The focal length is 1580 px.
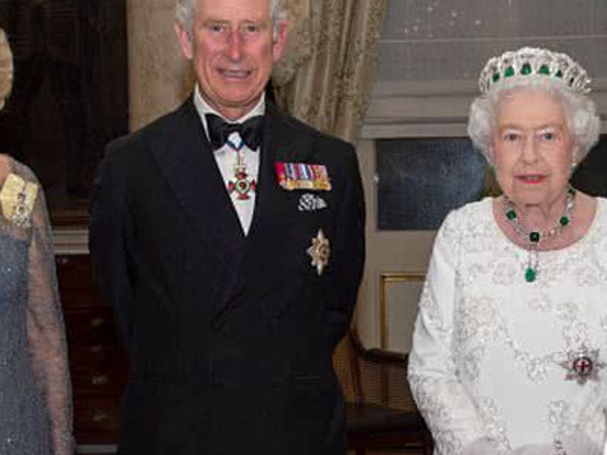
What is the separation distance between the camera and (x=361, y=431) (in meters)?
6.89

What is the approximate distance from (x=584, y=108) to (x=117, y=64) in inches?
224

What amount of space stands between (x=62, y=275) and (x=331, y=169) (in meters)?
5.06

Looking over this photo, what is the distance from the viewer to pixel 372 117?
8794mm

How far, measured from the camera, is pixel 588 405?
10.7 feet

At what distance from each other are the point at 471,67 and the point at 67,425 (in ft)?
18.4

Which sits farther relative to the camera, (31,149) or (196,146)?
(31,149)

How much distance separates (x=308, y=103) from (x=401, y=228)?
3.18 feet

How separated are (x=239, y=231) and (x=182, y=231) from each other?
122 millimetres

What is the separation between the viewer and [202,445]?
3.40 meters

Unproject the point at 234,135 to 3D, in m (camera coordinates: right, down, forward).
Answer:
(-0.15, -0.20, 3.50)

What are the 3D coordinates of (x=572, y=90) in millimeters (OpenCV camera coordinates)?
(571, -291, 3319)

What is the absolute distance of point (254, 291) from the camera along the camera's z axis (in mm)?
3391

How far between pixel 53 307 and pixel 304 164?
63 cm

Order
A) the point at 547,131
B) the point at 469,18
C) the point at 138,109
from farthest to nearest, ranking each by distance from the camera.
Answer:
the point at 469,18 > the point at 138,109 > the point at 547,131

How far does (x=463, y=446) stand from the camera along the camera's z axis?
10.5 feet

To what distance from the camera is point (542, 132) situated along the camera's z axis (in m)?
3.26

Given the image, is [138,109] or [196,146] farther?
[138,109]

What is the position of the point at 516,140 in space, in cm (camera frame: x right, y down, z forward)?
(45, -18, 328)

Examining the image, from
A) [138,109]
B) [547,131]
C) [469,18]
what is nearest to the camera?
[547,131]

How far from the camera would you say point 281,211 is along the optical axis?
11.3 feet

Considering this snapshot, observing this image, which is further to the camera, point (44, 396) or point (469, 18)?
point (469, 18)

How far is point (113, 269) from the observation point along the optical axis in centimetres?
352
